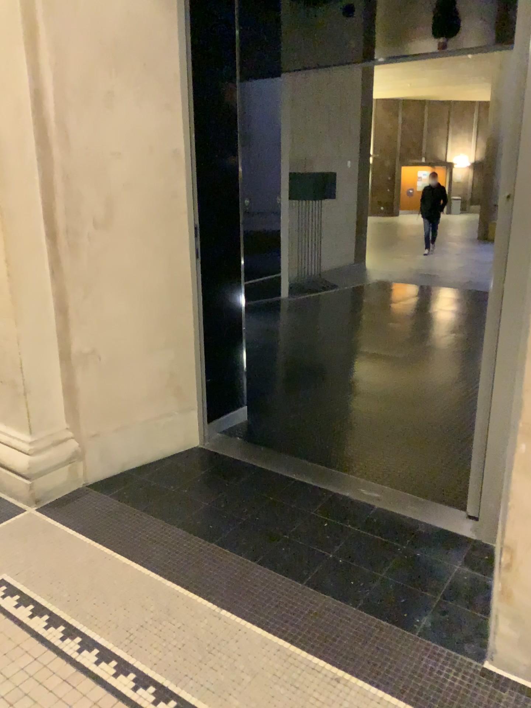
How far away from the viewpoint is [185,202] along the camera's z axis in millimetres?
2650

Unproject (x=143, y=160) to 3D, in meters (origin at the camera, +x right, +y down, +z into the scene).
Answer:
(-0.52, -0.80, 2.52)

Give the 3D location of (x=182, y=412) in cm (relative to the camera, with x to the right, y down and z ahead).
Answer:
(-41, 33, 293)

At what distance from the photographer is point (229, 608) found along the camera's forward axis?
1.88m

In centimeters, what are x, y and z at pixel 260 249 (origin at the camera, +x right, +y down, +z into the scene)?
(-2, -53, 322)

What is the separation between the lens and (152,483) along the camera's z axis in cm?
266

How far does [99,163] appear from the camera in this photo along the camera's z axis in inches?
94.3

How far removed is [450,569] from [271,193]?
201 centimetres

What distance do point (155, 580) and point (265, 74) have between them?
2.36 meters

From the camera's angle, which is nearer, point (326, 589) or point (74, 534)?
point (326, 589)

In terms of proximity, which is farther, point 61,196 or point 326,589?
point 61,196

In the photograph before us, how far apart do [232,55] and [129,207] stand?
3.13 ft

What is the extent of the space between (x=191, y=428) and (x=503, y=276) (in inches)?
65.7

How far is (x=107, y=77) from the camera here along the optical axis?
234cm

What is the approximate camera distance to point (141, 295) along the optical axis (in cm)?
264

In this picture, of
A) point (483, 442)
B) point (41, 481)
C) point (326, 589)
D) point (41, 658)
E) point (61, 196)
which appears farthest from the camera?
point (41, 481)

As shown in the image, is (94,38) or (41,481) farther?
(41,481)

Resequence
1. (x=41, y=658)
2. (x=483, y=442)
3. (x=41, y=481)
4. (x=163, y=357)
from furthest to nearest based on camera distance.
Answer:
1. (x=163, y=357)
2. (x=41, y=481)
3. (x=483, y=442)
4. (x=41, y=658)

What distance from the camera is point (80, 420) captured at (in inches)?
103

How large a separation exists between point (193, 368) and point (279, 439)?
626 millimetres

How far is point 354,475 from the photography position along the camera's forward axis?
2.73 metres

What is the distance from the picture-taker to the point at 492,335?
2121 mm

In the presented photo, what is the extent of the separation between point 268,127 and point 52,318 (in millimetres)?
1453
